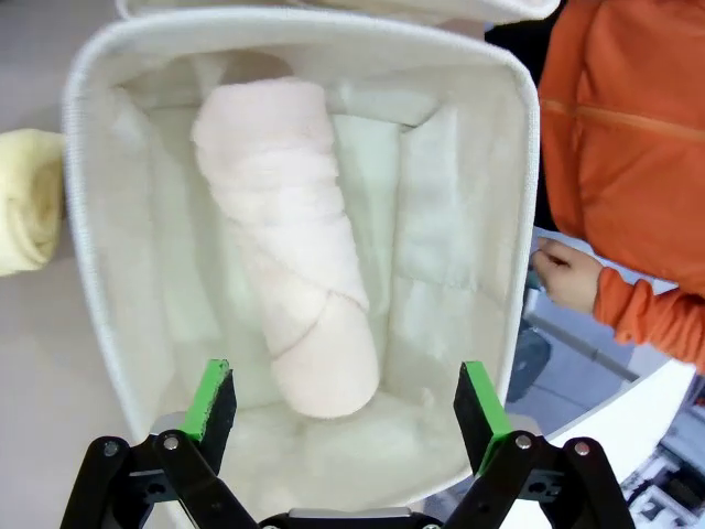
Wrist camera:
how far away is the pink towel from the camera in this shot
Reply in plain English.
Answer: Measured from the camera, the pink towel is 7.4 inches away.
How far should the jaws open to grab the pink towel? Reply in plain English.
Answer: The breadth of the pink towel is about 2.5 inches.
